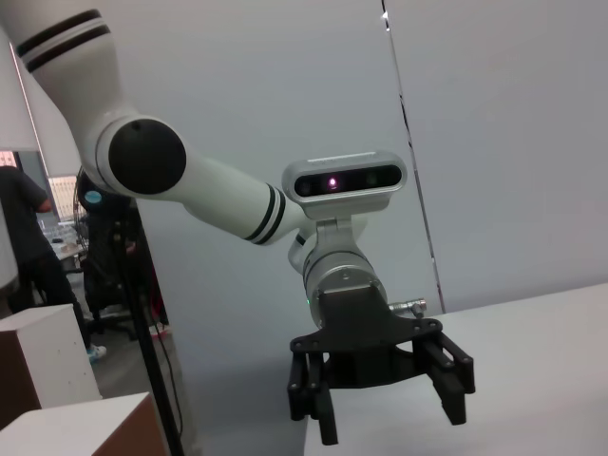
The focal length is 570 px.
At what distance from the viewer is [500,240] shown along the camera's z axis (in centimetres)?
88.7

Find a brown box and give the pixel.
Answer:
(39,370)

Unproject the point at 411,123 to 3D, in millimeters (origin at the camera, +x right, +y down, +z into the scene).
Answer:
(151, -159, 861)

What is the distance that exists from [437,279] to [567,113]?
1.018ft

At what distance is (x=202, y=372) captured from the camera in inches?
37.05

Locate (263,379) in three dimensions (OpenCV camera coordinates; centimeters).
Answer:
(-7.6, 24.5, 93.9)

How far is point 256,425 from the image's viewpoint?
95.3cm

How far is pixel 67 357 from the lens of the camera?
9.357 feet

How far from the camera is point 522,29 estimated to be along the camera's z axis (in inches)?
32.76

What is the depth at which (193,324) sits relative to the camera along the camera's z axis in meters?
0.926

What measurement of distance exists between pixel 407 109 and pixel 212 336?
469 mm

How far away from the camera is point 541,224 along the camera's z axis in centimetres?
88.0

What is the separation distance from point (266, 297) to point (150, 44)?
1.380 ft

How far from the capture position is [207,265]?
35.74 inches

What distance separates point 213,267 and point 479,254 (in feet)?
1.362
